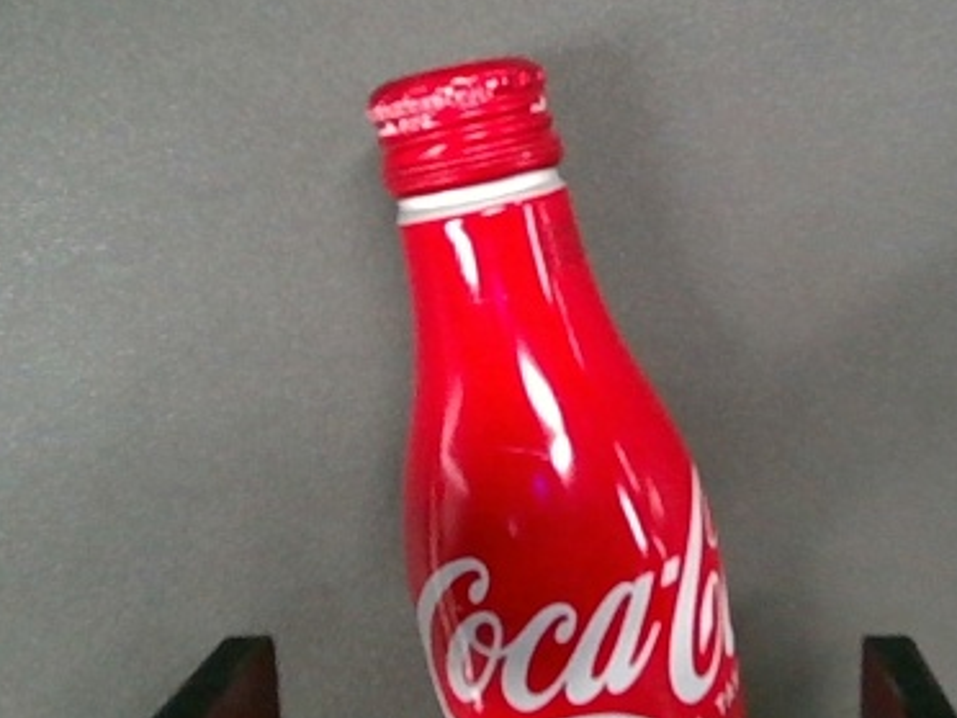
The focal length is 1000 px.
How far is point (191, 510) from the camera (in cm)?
18.9
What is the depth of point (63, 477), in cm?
18.6
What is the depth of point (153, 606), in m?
0.19
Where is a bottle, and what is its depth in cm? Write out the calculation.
Pixel: (562, 546)
Opposite edges: (404, 537), (697, 484)
Size in pixels = √((697 - 404)² + (537 - 484)²) = 298 px
Real size ≈ 4.6 cm
Depth = focal length · real size / size in pixels = 1000 · 4.6 / 298 = 15.4 cm
